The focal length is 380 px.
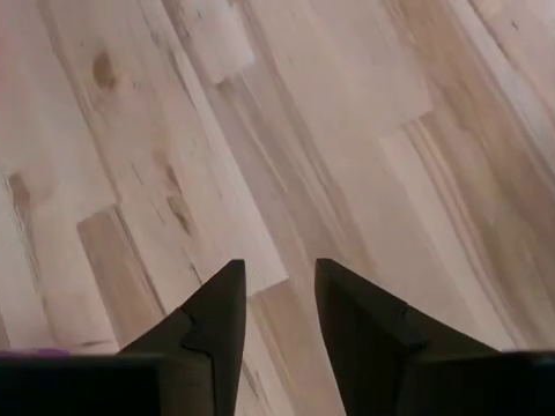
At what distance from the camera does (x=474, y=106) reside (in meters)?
0.241

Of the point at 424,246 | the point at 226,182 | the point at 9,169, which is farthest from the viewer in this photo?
the point at 9,169

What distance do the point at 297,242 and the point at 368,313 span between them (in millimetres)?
177

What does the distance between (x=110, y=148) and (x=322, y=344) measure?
207mm

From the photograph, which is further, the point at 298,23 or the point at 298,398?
the point at 298,23

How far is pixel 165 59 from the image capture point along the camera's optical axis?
280mm

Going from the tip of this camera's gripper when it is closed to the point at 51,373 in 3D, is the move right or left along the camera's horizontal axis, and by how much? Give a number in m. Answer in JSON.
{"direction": "left", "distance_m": 0.023}

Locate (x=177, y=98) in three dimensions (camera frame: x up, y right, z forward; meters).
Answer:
(0.081, -0.074, 0.275)

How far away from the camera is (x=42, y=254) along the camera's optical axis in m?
0.279

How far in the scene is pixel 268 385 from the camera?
0.794 feet

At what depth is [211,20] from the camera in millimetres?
278

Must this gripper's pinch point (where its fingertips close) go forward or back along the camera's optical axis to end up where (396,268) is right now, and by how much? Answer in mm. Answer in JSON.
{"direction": "forward", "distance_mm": 129}

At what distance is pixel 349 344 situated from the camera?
81 mm

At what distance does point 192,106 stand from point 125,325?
16.5cm

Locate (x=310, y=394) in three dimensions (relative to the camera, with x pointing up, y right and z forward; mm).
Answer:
(-118, 20, 238)

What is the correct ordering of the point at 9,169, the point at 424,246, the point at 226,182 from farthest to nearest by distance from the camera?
the point at 9,169
the point at 226,182
the point at 424,246

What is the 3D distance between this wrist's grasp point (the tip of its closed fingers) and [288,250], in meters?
0.140

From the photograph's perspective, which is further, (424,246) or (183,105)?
(183,105)

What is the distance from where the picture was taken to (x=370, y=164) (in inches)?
9.73

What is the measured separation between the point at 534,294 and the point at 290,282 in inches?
5.50

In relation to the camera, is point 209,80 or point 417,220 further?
point 209,80

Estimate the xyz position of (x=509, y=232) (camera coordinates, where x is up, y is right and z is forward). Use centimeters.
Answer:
(-1.5, 13.5, 23.0)

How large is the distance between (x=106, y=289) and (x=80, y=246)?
40mm

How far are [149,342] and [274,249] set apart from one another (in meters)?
0.192

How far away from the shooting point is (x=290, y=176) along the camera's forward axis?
0.255 meters

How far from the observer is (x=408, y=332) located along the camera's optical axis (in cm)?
6.6

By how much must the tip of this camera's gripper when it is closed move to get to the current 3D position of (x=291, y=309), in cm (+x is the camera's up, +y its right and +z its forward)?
(-4.5, 0.7, 13.6)
